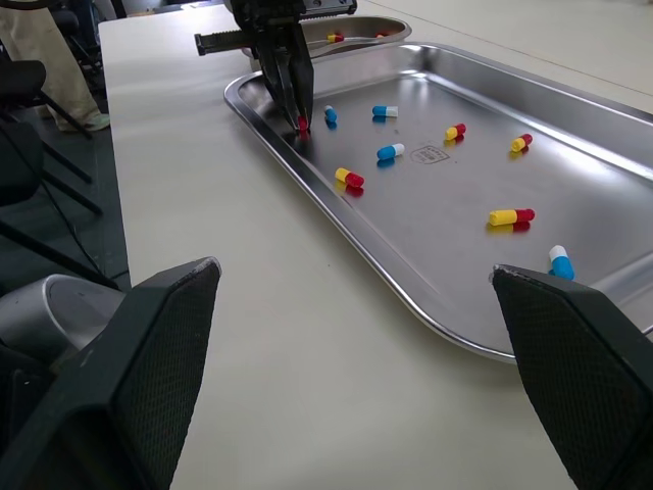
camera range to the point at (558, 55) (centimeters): 39.7
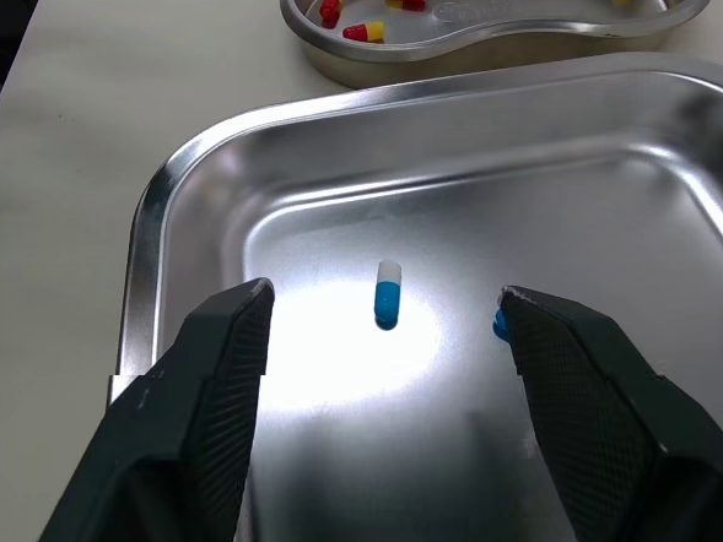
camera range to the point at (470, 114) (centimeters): 16.3
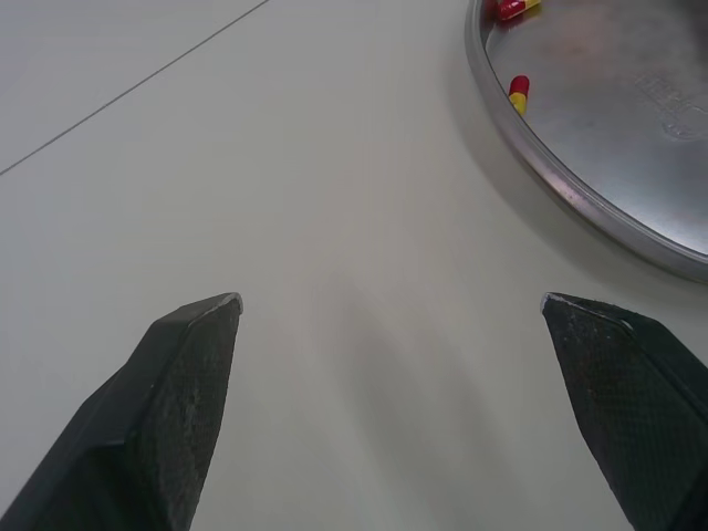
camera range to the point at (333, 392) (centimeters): 15.9
